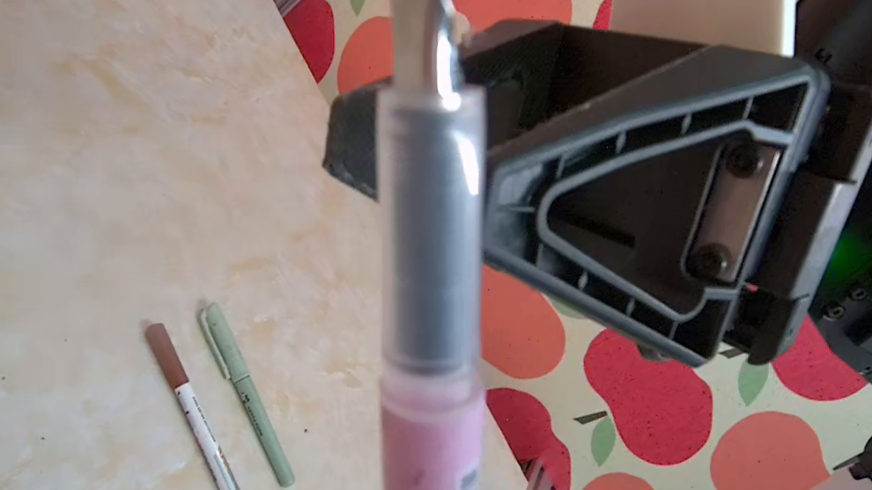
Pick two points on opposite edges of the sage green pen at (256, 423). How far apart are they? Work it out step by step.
Physical span: about 13.6 cm
Endpoints: (206, 306), (284, 487)
Apparent span = sqrt((284 - 206)^2 + (487 - 306)^2) = 197 px
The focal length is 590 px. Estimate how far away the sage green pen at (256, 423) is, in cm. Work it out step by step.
Distance from the camera = focal length * physical span / apparent span = 590 * 13.6 / 197 = 40.7 cm
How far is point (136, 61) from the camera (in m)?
0.511
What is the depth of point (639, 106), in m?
0.109
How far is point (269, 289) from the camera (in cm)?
52.1
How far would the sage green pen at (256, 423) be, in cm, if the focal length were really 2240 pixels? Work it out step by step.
Distance from the camera = focal length * physical span / apparent span = 2240 * 13.6 / 197 = 154.6 cm
